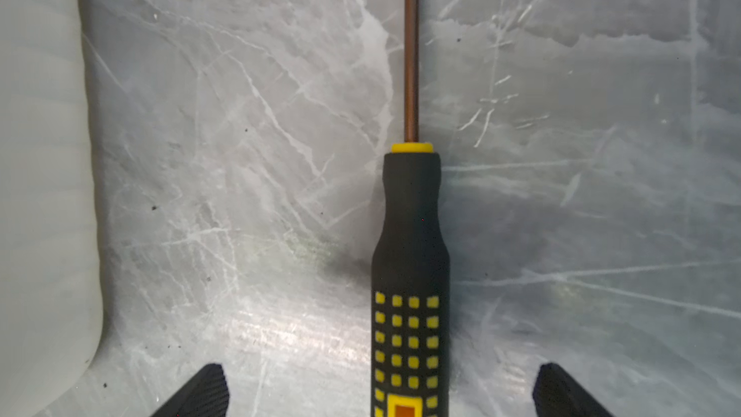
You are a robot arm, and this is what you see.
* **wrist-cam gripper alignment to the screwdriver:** 1cm to the right, 2cm up
